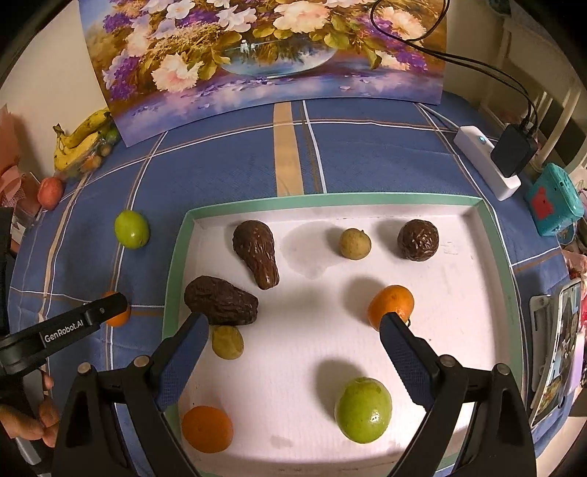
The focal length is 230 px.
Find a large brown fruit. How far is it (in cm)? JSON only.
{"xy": [253, 244], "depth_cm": 16.1}
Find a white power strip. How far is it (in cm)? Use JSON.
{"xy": [465, 139], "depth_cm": 21.0}
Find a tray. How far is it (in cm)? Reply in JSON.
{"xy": [310, 340], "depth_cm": 15.6}
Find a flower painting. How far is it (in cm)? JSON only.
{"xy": [231, 62], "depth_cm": 22.7}
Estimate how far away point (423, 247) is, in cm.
14.9
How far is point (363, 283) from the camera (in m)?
0.17
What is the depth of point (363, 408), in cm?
10.4
